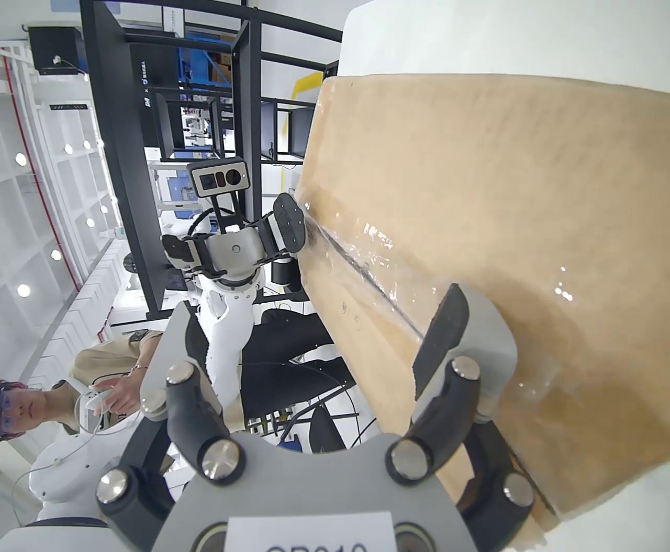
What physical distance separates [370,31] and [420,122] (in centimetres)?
43.1

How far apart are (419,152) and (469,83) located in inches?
1.53

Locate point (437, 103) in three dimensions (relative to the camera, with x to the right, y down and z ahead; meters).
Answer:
(0.057, -0.088, 0.128)

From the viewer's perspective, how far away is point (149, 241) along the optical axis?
2.402 ft

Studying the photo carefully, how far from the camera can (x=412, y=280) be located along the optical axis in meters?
0.15

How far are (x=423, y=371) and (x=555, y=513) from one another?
0.08 meters

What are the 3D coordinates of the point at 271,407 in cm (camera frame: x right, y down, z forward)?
(-20.5, 49.7, 92.9)

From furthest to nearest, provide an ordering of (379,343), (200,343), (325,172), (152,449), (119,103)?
(119,103) → (325,172) → (379,343) → (200,343) → (152,449)

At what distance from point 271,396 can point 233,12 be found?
1.08m

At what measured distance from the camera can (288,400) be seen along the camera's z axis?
0.95m

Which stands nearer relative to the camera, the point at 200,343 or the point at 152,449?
the point at 152,449

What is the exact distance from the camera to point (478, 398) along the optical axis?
68mm

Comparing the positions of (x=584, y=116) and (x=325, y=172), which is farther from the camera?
(x=325, y=172)

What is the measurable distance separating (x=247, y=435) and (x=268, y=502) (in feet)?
0.05

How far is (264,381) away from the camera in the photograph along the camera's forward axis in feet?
3.01

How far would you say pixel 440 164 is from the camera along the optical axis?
0.13 meters

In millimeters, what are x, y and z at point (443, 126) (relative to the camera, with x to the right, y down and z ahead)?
(59, -75, 127)

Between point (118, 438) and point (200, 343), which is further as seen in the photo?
point (118, 438)

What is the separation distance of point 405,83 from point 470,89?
0.05 m

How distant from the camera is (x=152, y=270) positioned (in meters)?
0.71

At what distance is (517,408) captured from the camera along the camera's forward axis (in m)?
0.10

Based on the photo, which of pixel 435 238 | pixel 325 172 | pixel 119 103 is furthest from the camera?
pixel 119 103

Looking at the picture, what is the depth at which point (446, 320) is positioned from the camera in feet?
0.29
